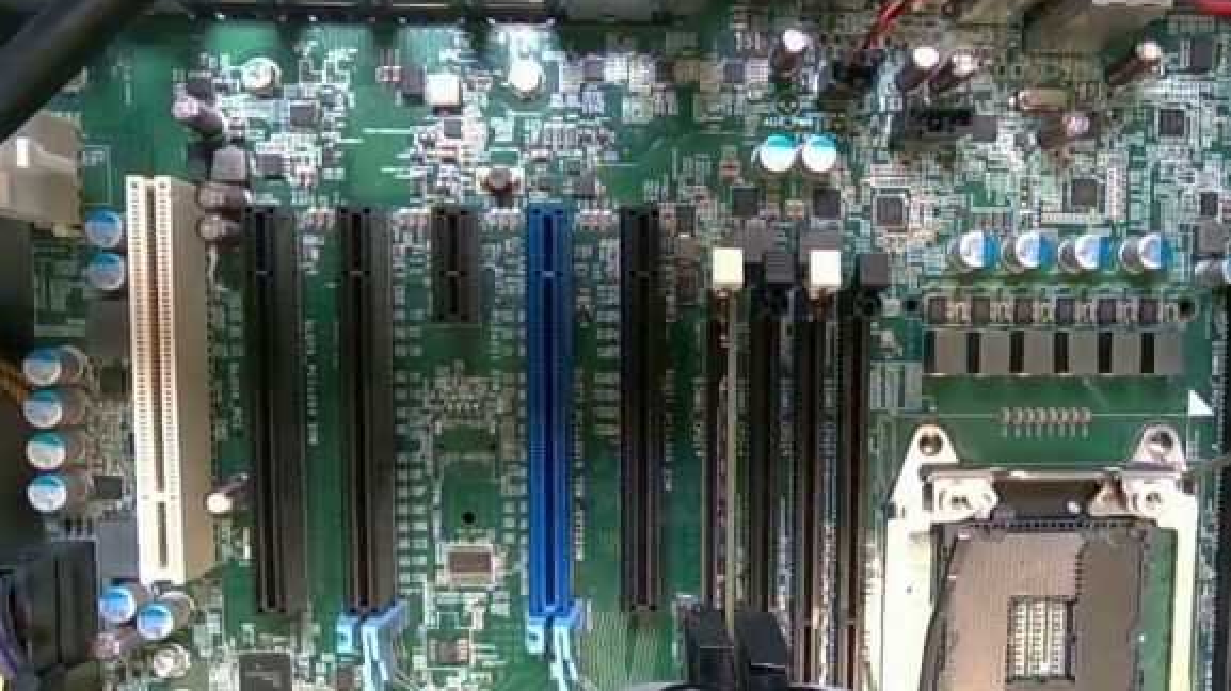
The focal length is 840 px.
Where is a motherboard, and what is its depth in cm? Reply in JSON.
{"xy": [483, 348], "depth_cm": 19.2}
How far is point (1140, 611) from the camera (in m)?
0.20
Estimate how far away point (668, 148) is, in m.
0.19
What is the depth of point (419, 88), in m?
0.19
